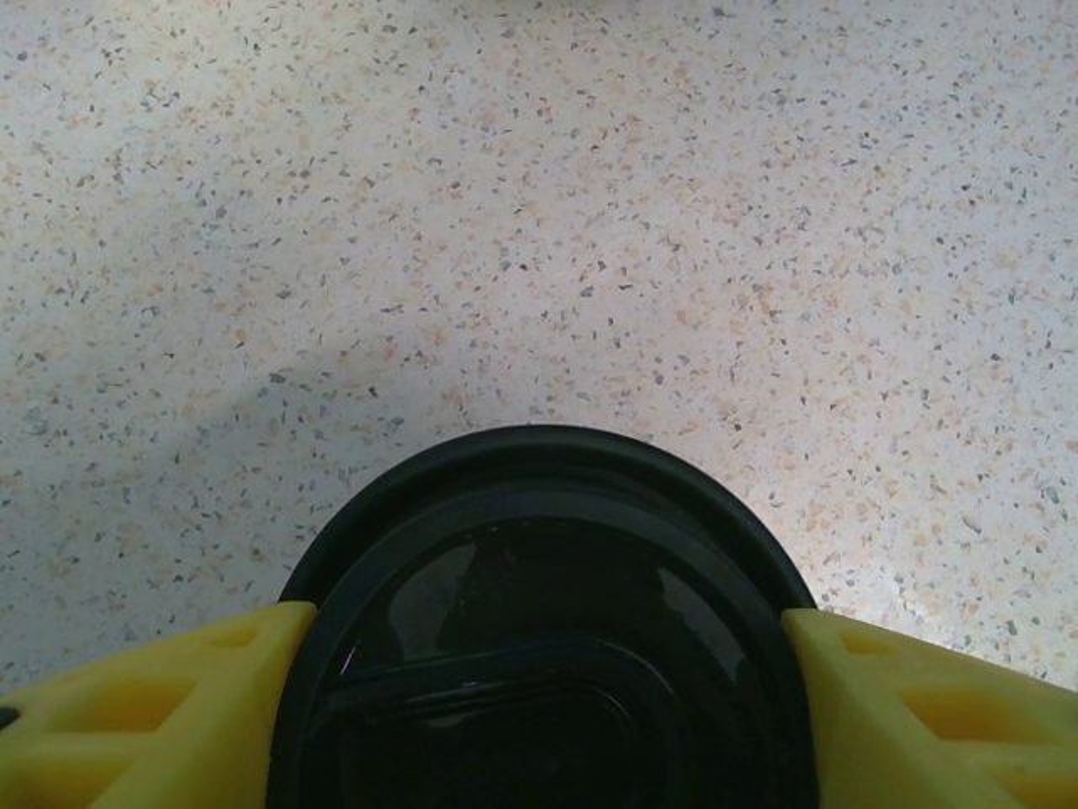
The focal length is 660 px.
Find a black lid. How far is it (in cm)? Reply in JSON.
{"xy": [551, 605], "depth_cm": 8.4}
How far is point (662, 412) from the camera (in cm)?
19.6
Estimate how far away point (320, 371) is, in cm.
19.7
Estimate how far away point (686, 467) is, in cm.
9.6
